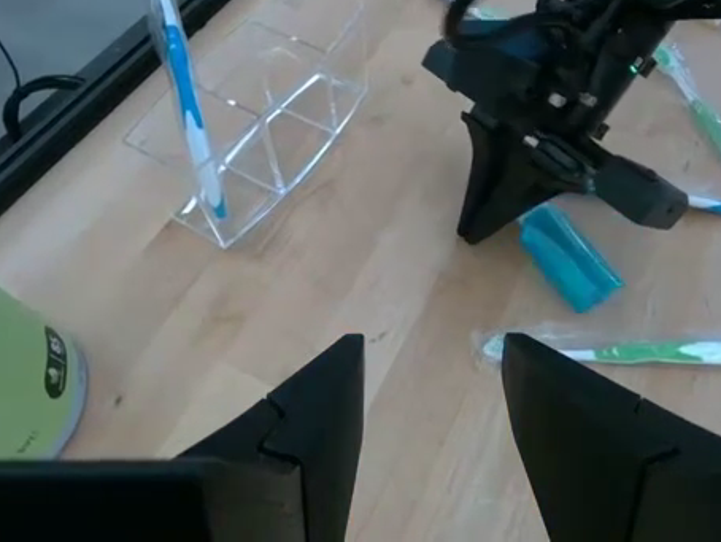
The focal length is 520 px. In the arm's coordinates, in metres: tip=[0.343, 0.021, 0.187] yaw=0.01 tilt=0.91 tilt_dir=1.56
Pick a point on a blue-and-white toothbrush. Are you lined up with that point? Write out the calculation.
Blue-and-white toothbrush: pixel (177, 54)
Spot straight below the gripper: (394, 489)
Offset right in the image: about -0.129 m
Offset up in the image: about 0.216 m
Image right, in the arm's axes = (cos(yaw), sin(yaw)) = (cos(0.01), sin(0.01)) = (1.000, 0.010)
Image up, in the arm's axes = (-sin(yaw), cos(yaw)) = (-0.010, 1.000)
Move = offset right * image right + offset up * image up = -0.129 * (1.000, 0.010) + 0.216 * (-0.010, 1.000) = (-0.131, 0.215) m
New position = tip + move = (0.343, 0.021) + (-0.131, 0.215) = (0.212, 0.236) m
Distance to move = sqrt((-0.131)^2 + 0.215^2) = 0.252 m
Lined up (within 0.02 m)? 0.252 >= 0.02, so no
